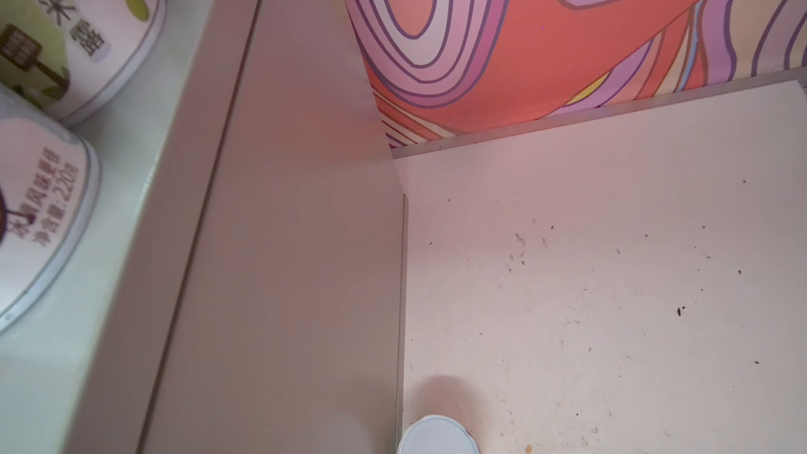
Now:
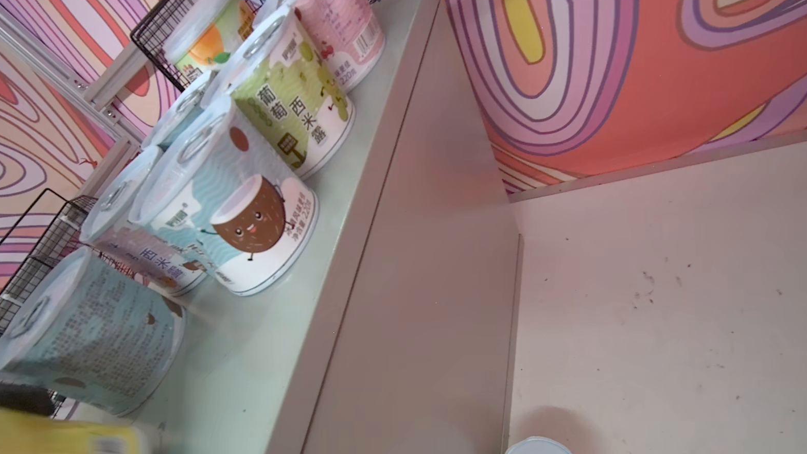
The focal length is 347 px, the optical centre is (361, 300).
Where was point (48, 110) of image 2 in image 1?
out of view
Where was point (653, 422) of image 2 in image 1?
[527, 379]
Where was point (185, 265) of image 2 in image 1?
out of view
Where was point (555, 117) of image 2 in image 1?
[435, 65]
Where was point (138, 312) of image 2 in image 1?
out of view
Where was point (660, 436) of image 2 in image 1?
[532, 392]
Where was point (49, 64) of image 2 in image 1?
out of view
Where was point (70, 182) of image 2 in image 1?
out of view
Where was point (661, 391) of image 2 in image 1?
[532, 350]
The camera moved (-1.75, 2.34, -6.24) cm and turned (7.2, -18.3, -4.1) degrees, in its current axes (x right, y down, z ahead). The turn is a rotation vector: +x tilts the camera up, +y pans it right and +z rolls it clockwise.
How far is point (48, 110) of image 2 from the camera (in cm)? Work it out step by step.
Match in image 1: out of view, so can't triangulate
Depth ≈ 65.2 cm
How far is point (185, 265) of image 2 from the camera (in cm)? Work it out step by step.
Match in image 1: out of view, so can't triangulate
Depth ≈ 23.1 cm
